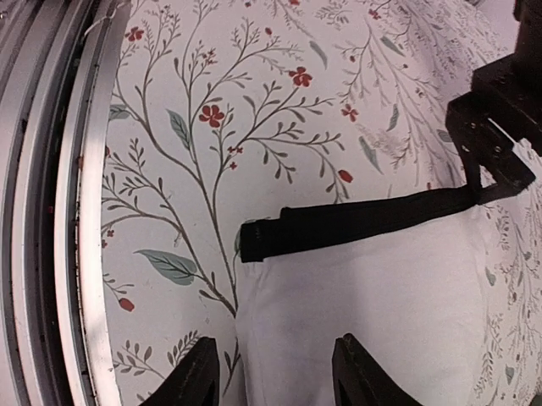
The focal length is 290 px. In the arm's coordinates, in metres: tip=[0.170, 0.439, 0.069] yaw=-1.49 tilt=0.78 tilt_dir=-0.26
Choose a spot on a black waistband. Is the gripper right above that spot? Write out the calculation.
Black waistband: pixel (303, 228)
Going straight down, the gripper lands at: (242, 326)
Error right in the image ≈ 0.035 m
Error up in the image ≈ 0.054 m
Image right, in the arm's axes = (cos(yaw), sin(yaw)) = (cos(-1.49), sin(-1.49)) = (0.081, -0.997)
Image up, in the arm's axes = (-sin(yaw), cos(yaw)) = (0.997, 0.081)
Move = error right * image right + error up * image up = 0.035 * (0.081, -0.997) + 0.054 * (0.997, 0.081) = (0.057, -0.031) m
Goal = tip + move = (0.170, 0.439) + (0.057, -0.031) = (0.227, 0.408) m
Length of the move = sqrt(0.057^2 + (-0.031)^2) = 0.065 m
Lined up (within 0.02 m)? 0.065 >= 0.02, so no
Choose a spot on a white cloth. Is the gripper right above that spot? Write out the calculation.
White cloth: pixel (403, 289)
Going straight down, the gripper lands at: (242, 326)
Error right in the image ≈ 0.103 m
Error up in the image ≈ 0.014 m
Image right, in the arm's axes = (cos(yaw), sin(yaw)) = (cos(-1.49), sin(-1.49)) = (0.081, -0.997)
Image up, in the arm's axes = (-sin(yaw), cos(yaw)) = (0.997, 0.081)
Move = error right * image right + error up * image up = 0.103 * (0.081, -0.997) + 0.014 * (0.997, 0.081) = (0.022, -0.102) m
Goal = tip + move = (0.170, 0.439) + (0.022, -0.102) = (0.192, 0.337) m
Length of the move = sqrt(0.022^2 + (-0.102)^2) = 0.104 m
Lined up (within 0.02 m)? 0.104 >= 0.02, so no
